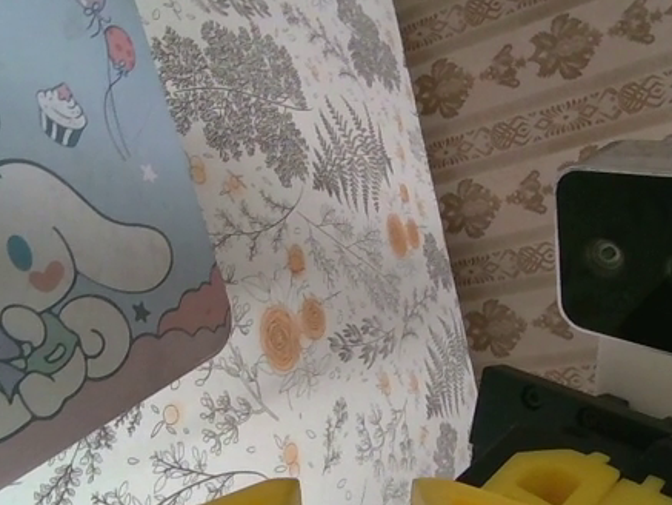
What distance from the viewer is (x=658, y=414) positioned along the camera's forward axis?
0.490ft

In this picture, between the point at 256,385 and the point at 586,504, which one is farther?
the point at 256,385

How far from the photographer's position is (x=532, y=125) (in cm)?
65.2

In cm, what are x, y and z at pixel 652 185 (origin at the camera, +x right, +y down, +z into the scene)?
(6.4, -1.4, 12.0)

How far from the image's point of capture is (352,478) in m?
0.385

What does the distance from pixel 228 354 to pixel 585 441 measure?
206 millimetres

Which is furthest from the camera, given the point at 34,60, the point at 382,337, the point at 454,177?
the point at 454,177

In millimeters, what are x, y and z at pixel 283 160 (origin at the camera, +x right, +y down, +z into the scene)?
(-34, -59, 395)

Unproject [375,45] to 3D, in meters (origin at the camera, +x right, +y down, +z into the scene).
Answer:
(0.039, -0.200, 0.591)

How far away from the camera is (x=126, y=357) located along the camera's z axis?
0.516ft

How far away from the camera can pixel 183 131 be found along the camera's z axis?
314 mm

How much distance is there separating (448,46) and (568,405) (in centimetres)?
61.5

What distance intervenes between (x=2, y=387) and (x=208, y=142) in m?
0.222

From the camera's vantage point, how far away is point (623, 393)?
0.155m

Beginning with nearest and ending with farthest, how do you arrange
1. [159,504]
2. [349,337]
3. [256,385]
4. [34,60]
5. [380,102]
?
1. [34,60]
2. [159,504]
3. [256,385]
4. [349,337]
5. [380,102]

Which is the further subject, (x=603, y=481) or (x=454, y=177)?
(x=454, y=177)

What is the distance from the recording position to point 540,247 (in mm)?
652

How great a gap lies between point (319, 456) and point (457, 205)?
0.412 metres

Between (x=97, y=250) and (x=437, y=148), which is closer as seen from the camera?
(x=97, y=250)

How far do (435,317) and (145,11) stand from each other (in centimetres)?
38.1

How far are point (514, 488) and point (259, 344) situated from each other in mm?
227

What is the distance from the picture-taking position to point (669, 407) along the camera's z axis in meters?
0.146

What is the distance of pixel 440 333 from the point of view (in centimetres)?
58.4
